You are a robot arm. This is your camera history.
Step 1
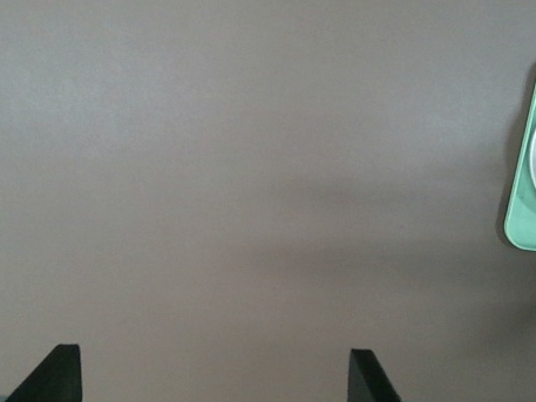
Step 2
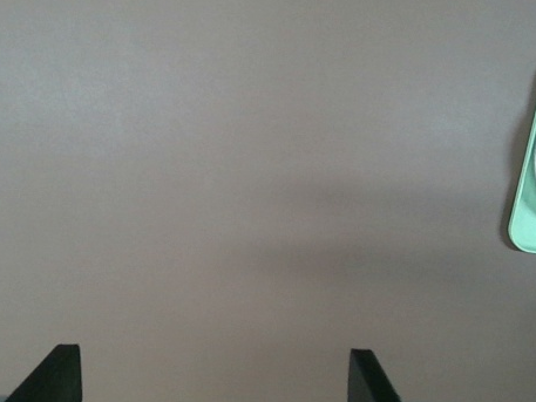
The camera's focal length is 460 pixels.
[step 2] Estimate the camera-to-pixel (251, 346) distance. Approximately 24.8in
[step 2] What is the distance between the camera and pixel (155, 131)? Approximately 22.9in
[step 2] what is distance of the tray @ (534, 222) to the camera Approximately 25.5in
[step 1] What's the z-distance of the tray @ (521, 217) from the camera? Approximately 25.4in
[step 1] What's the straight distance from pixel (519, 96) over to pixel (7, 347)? Approximately 30.4in
